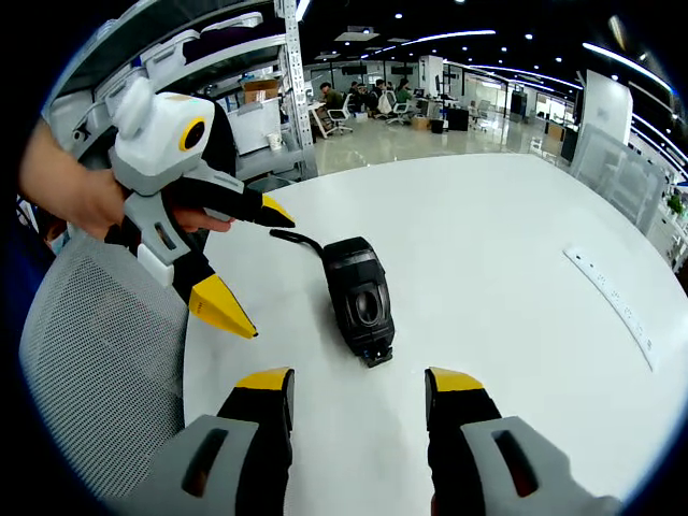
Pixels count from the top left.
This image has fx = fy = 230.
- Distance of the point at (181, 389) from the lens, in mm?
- About 187 mm
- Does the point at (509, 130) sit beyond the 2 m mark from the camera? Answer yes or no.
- Yes
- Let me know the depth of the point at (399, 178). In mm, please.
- About 461 mm
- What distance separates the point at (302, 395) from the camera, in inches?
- About 6.9 in
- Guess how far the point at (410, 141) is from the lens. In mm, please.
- About 3397 mm
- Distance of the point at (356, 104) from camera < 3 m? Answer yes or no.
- No
